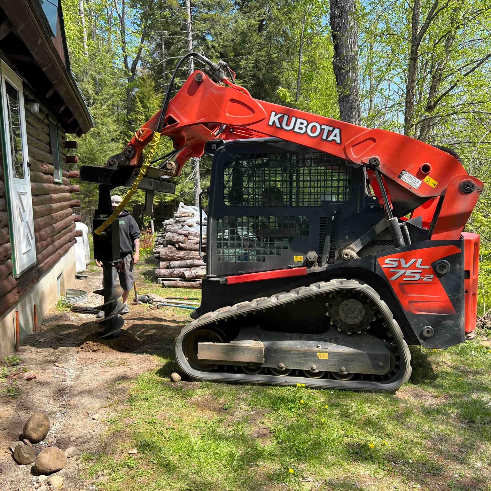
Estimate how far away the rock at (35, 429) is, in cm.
323.6
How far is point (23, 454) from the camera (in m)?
2.94
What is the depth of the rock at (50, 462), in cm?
286.3
